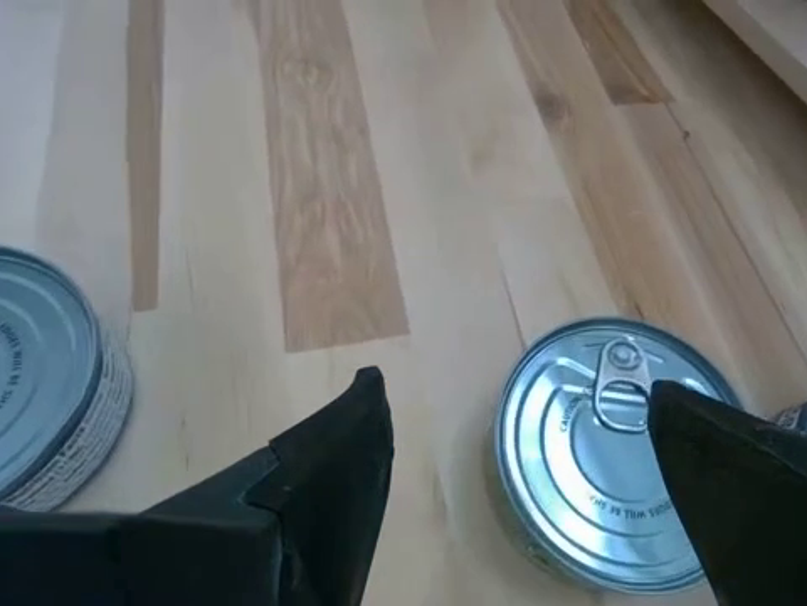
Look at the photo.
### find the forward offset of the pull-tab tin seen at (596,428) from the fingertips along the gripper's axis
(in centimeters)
5.1 centimeters.

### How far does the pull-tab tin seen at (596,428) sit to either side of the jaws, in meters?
0.026 meters to the right.

